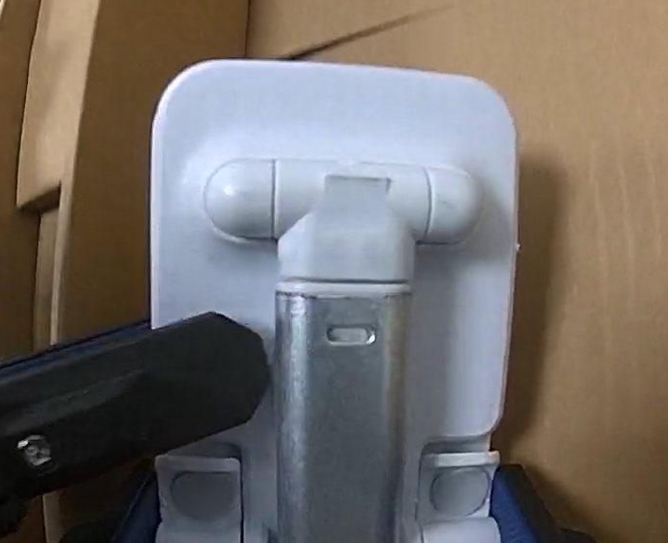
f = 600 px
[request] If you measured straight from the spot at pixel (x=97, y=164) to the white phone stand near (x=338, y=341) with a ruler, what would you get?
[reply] 0.083m.
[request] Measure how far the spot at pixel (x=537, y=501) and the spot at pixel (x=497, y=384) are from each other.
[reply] 0.024m.
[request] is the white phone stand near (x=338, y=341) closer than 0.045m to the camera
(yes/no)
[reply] No.
